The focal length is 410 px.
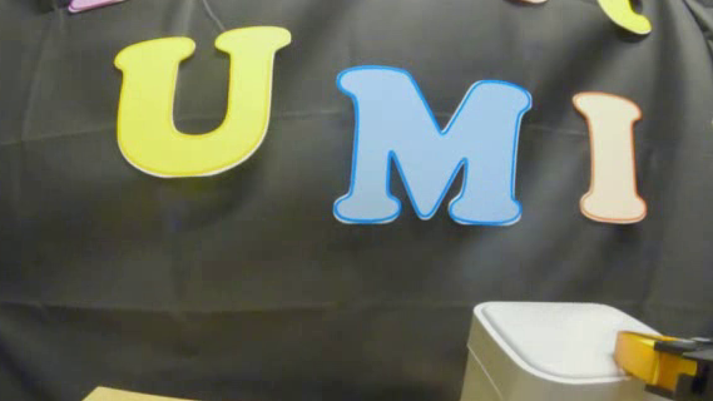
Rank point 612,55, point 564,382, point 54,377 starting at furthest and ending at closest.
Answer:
point 612,55 > point 54,377 > point 564,382

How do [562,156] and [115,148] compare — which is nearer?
[115,148]

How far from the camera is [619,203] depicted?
772 millimetres

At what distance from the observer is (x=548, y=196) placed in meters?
0.786

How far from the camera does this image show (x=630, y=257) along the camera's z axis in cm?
79.9

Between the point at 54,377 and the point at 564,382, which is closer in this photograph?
the point at 564,382

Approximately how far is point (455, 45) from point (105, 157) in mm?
757

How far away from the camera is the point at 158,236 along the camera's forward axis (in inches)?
26.94

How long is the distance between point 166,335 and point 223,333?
12.0 centimetres

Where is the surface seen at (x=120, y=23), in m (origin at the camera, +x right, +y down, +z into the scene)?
(-0.494, -0.488, 0.707)

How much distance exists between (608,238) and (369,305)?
574 millimetres

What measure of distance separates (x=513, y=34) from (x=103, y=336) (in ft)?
3.844

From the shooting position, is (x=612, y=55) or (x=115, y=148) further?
(x=612, y=55)

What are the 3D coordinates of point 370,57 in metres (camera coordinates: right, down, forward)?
(0.033, -0.333, 0.768)

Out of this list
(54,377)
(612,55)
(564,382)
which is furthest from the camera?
(612,55)

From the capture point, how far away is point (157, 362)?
662mm

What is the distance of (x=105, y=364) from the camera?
0.645 m

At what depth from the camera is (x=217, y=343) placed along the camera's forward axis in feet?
2.241

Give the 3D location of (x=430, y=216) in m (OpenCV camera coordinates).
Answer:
(0.139, 0.030, 0.745)

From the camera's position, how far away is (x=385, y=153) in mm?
743

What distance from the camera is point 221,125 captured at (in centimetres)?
71.5

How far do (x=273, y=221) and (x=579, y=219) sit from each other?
2.105 ft

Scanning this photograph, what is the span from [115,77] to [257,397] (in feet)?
2.666
